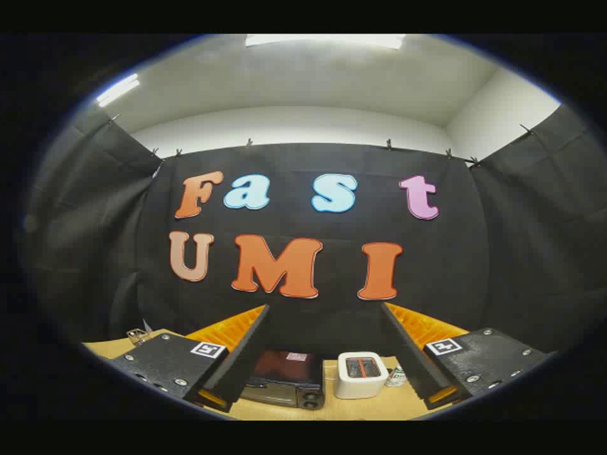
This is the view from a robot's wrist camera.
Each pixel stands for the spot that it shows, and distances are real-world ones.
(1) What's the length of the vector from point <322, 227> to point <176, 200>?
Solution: roughly 80.4 centimeters
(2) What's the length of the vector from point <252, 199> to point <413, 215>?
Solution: roughly 70.4 centimeters
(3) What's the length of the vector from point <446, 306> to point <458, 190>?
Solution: roughly 64.8 centimeters
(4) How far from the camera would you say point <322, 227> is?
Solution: It's about 81.7 centimeters away.
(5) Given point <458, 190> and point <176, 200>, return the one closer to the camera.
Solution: Closer: point <458, 190>
